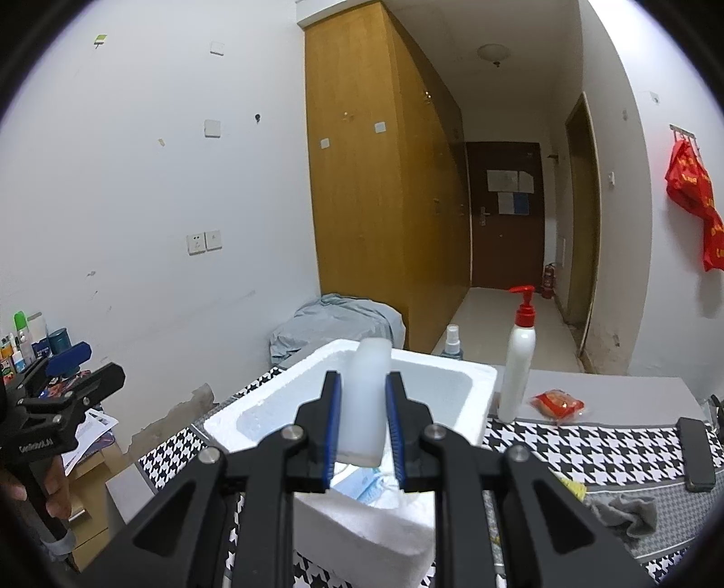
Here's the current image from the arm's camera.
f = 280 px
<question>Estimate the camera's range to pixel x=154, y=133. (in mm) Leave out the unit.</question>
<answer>690</answer>
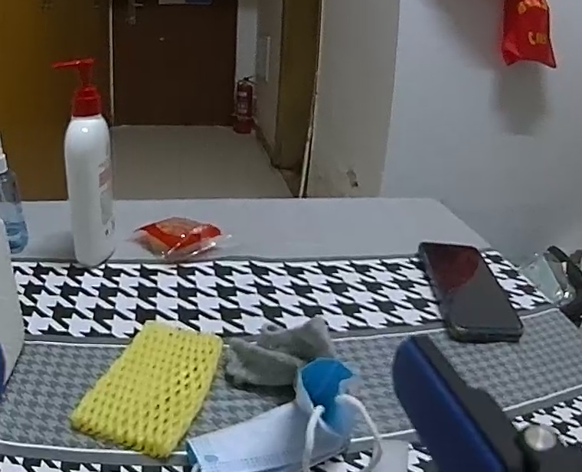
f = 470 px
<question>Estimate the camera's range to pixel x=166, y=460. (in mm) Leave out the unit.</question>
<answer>255</answer>
